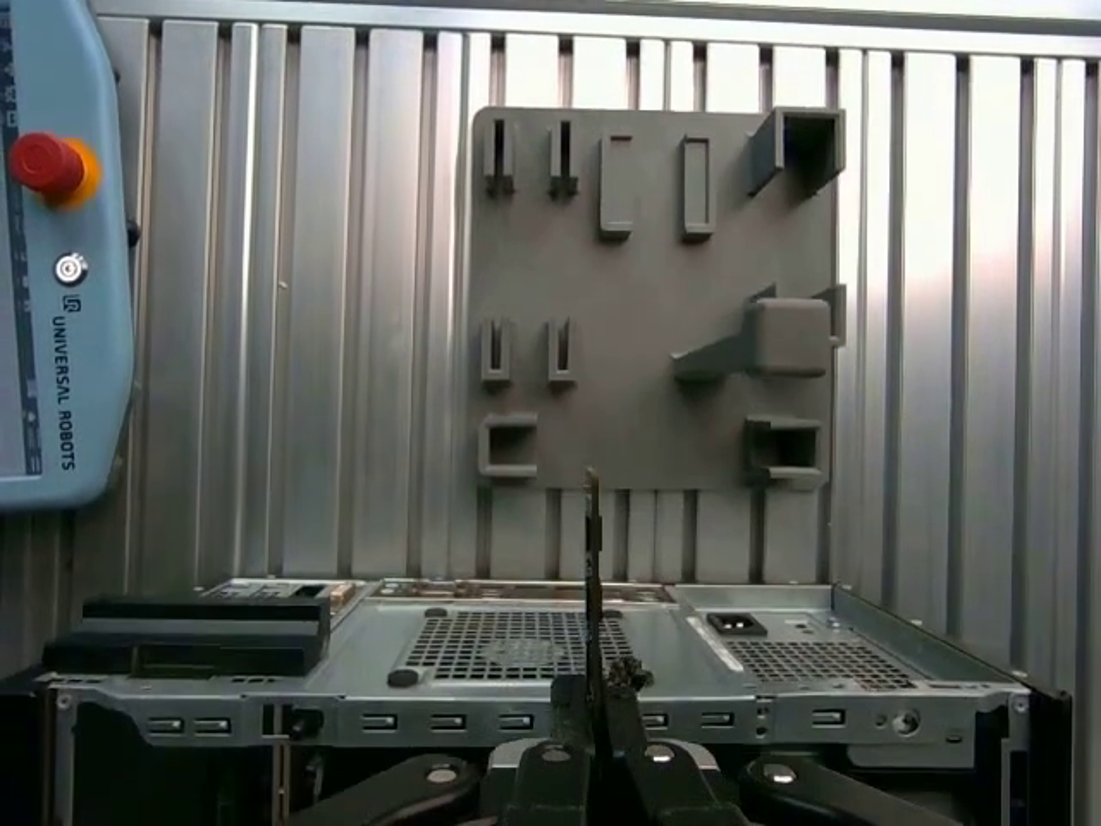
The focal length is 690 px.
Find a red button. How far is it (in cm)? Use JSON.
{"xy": [43, 162], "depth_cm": 32.6}
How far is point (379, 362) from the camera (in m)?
0.39
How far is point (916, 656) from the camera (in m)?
0.30
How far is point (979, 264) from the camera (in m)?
0.40
